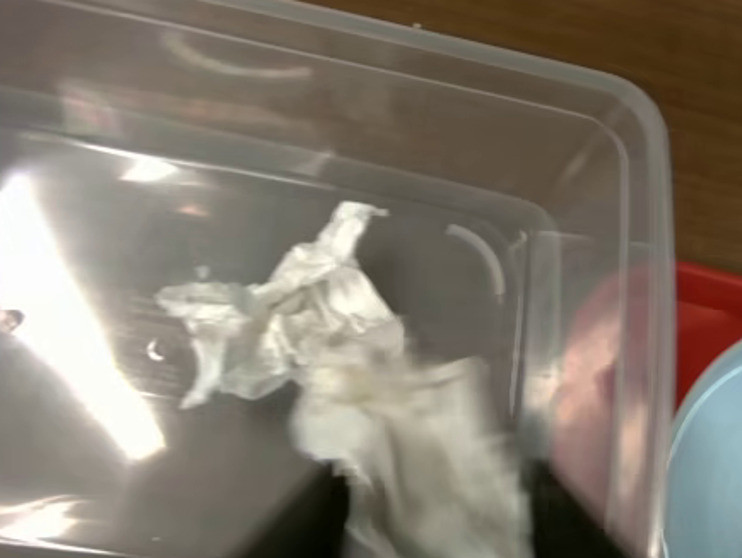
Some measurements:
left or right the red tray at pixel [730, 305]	right
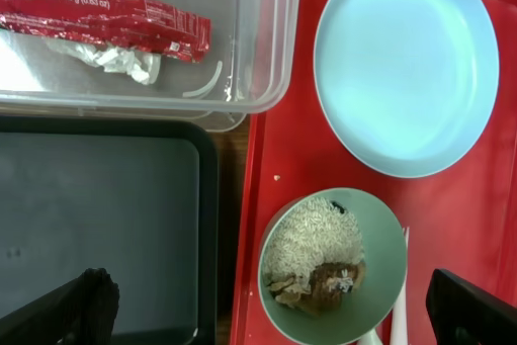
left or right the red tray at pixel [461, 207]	right
